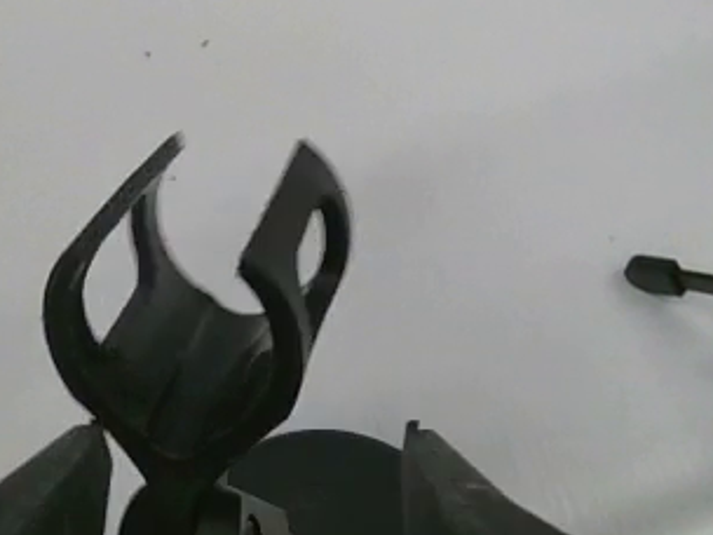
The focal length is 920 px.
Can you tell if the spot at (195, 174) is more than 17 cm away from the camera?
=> yes
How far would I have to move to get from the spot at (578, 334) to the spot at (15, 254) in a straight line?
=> about 23.4 cm
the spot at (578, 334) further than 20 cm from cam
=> yes
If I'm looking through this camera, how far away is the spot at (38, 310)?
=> about 37.3 cm
